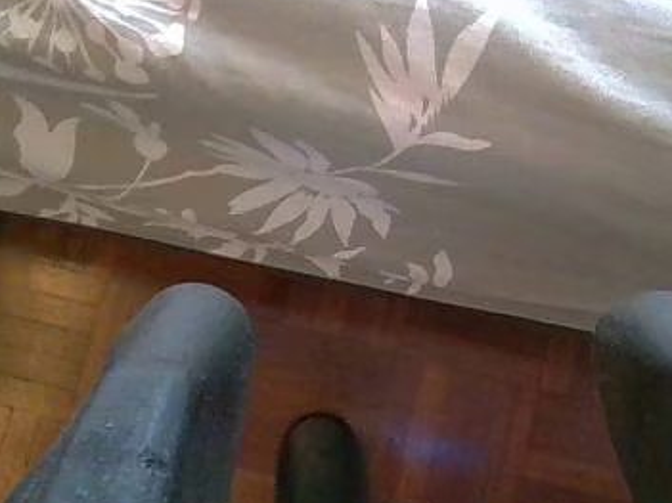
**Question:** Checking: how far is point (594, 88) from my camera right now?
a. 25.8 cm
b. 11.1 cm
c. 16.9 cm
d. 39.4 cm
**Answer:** a

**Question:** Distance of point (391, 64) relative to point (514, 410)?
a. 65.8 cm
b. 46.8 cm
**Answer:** b

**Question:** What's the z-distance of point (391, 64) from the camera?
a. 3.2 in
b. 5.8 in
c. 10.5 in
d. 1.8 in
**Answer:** c

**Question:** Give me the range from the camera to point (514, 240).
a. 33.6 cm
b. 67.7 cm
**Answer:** a

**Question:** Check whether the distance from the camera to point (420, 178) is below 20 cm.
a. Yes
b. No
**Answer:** b

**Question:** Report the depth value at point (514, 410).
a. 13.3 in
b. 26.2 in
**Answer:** b

